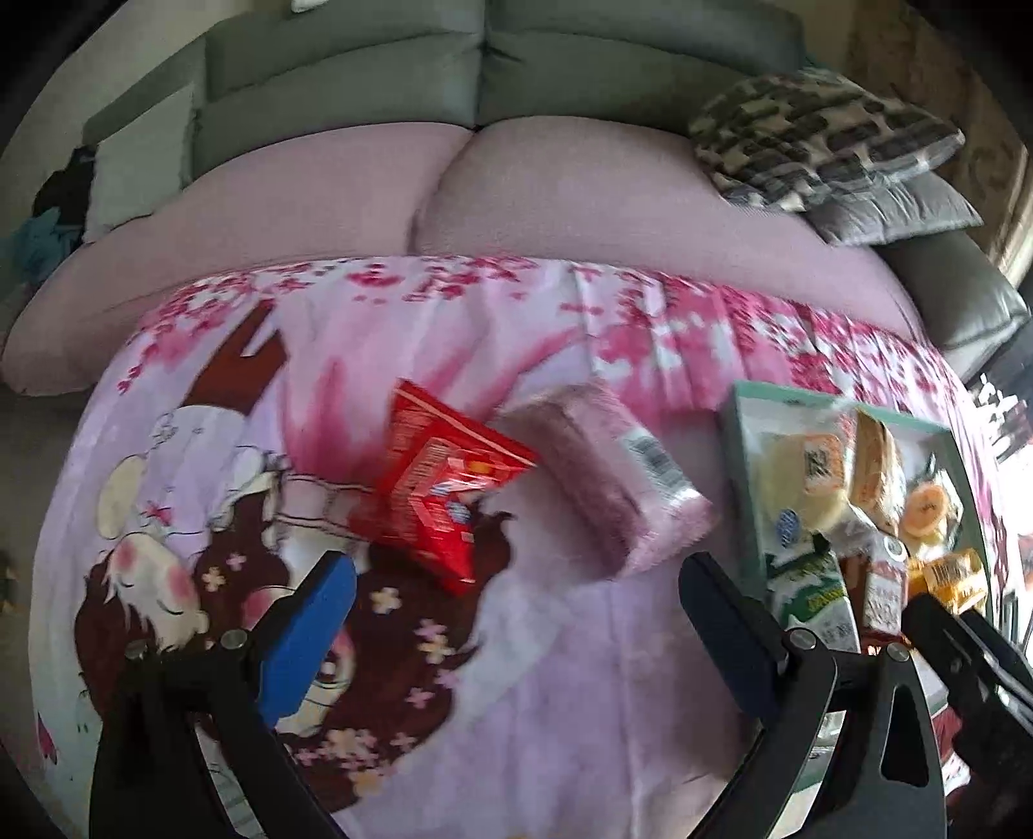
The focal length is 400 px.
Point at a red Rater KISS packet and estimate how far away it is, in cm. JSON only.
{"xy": [443, 458], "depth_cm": 15.8}
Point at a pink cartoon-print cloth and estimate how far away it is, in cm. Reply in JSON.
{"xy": [561, 700], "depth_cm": 15.1}
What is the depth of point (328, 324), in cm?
25.3
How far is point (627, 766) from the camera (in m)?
0.132
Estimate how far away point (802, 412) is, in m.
0.197
